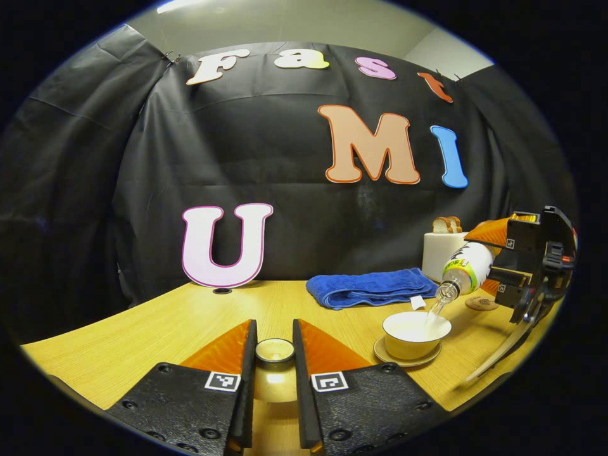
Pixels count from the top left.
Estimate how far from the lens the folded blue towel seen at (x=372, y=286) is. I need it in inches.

19 in

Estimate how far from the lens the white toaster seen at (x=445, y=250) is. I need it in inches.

21 in

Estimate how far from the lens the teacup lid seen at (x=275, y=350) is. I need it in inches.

4 in

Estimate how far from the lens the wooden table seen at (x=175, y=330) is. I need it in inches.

10 in

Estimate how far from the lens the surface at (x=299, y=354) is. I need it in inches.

3 in

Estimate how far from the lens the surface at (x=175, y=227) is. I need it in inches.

25 in

